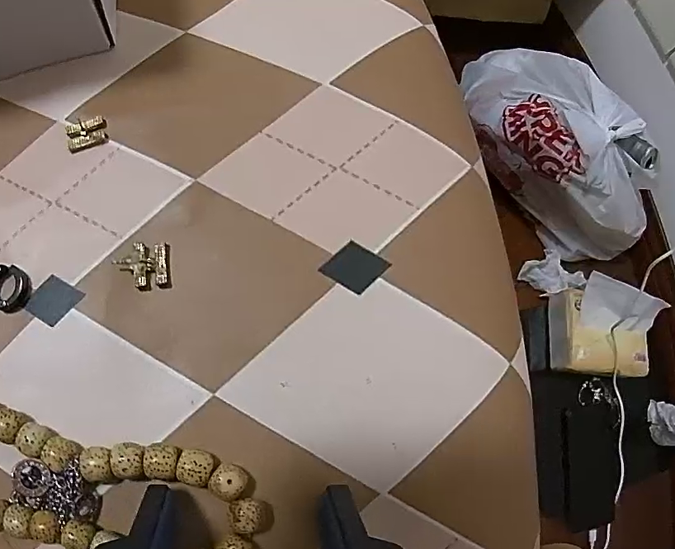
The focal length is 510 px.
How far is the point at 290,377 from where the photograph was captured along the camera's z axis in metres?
0.128

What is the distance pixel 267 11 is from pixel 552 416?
1.872 ft

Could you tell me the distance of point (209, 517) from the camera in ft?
0.376

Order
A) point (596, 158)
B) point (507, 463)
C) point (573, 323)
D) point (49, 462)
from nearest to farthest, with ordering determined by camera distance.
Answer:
point (49, 462), point (507, 463), point (596, 158), point (573, 323)

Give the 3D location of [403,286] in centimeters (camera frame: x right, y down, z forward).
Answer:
(1.8, 0.3, 13.9)

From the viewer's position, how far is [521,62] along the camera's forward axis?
2.029 feet

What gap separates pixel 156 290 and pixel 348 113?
0.078m

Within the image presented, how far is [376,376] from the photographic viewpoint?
0.429 ft

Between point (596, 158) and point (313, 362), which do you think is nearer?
point (313, 362)

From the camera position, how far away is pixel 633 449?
1.903 feet

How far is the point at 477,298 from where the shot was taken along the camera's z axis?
141 millimetres

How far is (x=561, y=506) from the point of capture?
0.553 metres

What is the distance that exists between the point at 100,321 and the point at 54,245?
27mm

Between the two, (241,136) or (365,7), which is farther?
(365,7)

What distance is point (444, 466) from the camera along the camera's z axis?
12.7 cm

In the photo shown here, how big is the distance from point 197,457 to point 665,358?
2.334 feet

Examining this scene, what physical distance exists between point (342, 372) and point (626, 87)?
0.719 metres

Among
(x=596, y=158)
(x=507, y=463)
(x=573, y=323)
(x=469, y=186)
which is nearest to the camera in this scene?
(x=507, y=463)

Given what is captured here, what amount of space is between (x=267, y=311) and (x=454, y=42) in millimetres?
724

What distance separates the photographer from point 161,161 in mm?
140

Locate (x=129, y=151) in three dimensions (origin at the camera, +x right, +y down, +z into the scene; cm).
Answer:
(-5.9, -3.8, 13.9)

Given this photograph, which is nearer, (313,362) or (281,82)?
(313,362)

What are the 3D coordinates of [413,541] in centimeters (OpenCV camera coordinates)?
(2.2, 6.9, 12.0)
